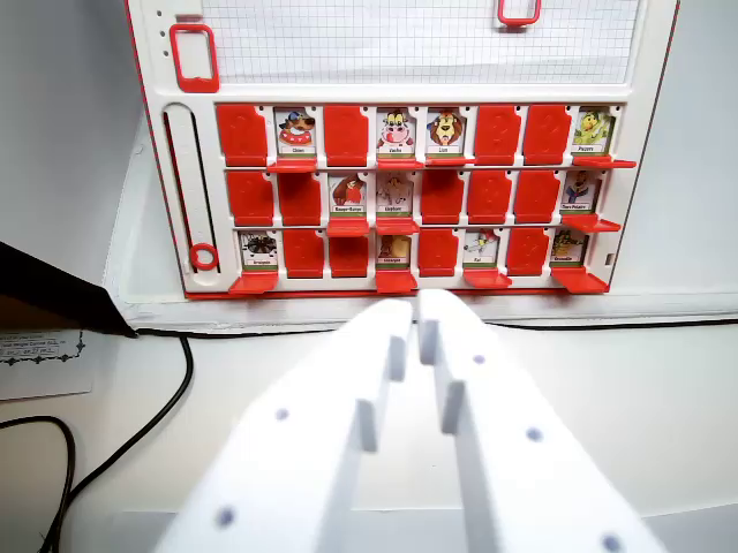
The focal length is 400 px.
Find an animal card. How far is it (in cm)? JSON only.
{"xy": [295, 126], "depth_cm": 25.3}
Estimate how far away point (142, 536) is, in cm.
24.2
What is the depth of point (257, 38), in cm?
23.2
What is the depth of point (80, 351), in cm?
29.1
